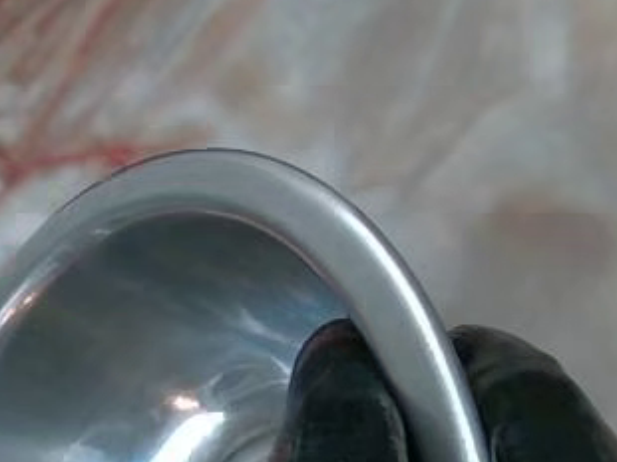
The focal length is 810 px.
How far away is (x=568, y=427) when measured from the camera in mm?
66

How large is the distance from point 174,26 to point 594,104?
0.234 m

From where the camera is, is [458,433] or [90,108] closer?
[458,433]

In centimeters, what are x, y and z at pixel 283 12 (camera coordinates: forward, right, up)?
(32.4, -1.0, 8.5)

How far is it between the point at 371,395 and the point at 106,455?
8.9cm

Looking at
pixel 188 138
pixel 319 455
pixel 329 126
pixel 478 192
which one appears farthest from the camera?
pixel 188 138

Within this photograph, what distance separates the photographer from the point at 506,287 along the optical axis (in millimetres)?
175

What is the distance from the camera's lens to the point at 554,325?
0.163 metres

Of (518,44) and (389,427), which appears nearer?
(389,427)

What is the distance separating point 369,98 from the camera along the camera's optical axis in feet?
0.832

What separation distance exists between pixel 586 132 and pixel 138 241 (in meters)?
0.118

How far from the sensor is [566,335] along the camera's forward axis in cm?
15.9

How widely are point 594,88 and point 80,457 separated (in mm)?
146

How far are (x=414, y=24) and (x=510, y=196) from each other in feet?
0.301

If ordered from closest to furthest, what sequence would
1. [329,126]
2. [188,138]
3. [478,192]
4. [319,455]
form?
[319,455]
[478,192]
[329,126]
[188,138]

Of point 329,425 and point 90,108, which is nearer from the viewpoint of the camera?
point 329,425

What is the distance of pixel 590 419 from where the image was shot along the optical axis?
0.068 meters

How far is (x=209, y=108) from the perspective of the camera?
31.0cm

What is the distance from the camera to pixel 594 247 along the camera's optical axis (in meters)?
0.170

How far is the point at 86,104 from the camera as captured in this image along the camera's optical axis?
1.259ft

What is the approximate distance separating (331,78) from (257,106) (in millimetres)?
32

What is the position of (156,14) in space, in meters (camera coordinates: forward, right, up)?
(0.402, -0.074, 0.104)

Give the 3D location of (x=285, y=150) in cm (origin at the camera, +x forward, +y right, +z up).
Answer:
(26.3, -0.7, 2.5)
